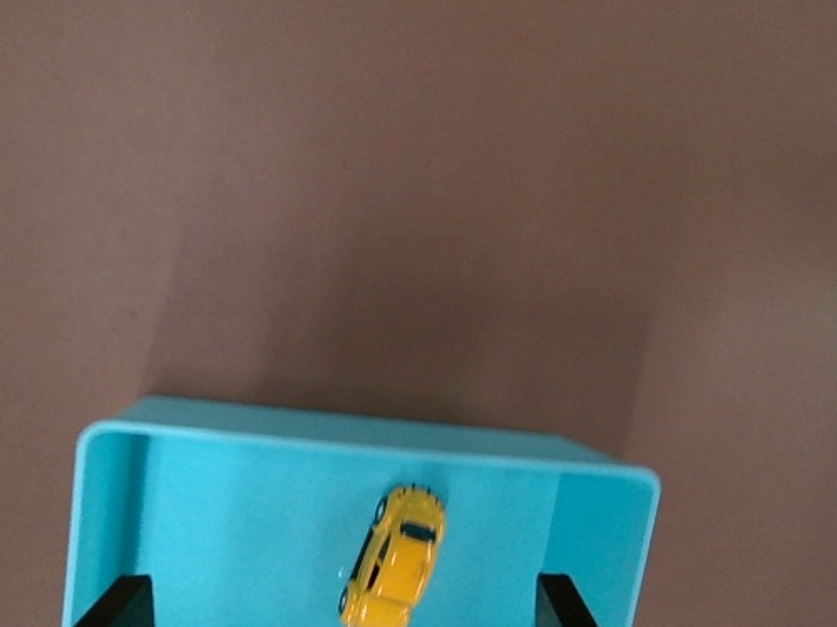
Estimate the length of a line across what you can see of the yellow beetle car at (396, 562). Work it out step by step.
Physical size ≈ 4.8 cm
Edge pixels: (362, 548), (430, 576)
Size in the image = √((430 - 362)² + (576 - 548)²) = 74 px
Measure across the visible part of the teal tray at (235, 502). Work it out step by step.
Physical size ≈ 31.9 cm
Edge pixels: (69, 559), (632, 610)
Size in the image = √((632 - 69)² + (610 - 559)²) = 565 px
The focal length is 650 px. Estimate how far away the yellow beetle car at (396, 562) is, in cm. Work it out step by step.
Depth = focal length × physical size / size in the image = 650 × 4.8 / 74 = 42.2 cm
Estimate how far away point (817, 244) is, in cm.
49.9
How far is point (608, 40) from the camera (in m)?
0.440
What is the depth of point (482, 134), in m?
0.430
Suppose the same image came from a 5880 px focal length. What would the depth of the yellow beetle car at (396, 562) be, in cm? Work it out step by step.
Depth = focal length × physical size / size in the image = 5880 × 4.8 / 74 = 381.4 cm
